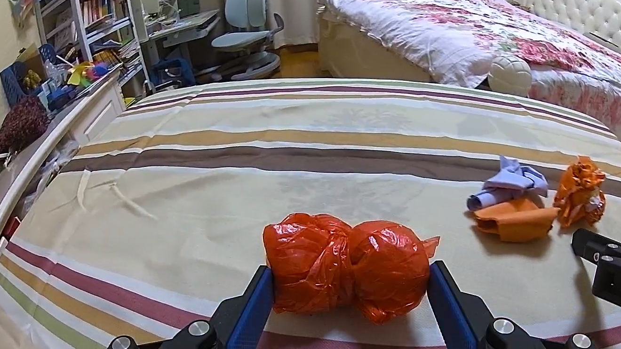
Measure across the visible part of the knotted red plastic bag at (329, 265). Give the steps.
True size ≈ 6.6 cm
Opposite edges: (267, 259), (428, 277)
Size in pixels = √((428 - 267)² + (277 - 259)²) = 162 px
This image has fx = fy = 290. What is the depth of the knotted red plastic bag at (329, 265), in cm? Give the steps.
Depth = focal length × true size / size in pixels = 290 × 6.6 / 162 = 11.8 cm
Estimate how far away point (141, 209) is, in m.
0.185
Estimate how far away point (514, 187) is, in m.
0.170
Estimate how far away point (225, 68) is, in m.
2.077
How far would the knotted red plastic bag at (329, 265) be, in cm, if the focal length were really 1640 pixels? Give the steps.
Depth = focal length × true size / size in pixels = 1640 × 6.6 / 162 = 66.8 cm
